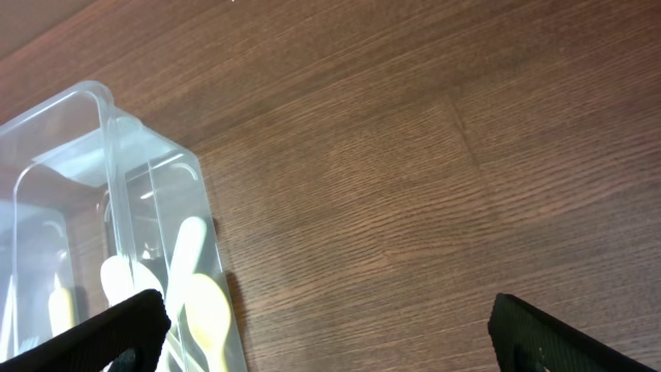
- the pale yellow utensil seen at (205, 303) along-axis offset from the jaw tips: 0.107 metres
- the pale yellow utensil seen at (205, 303) side-to-side offset from the gripper axis: 0.087 metres to the left
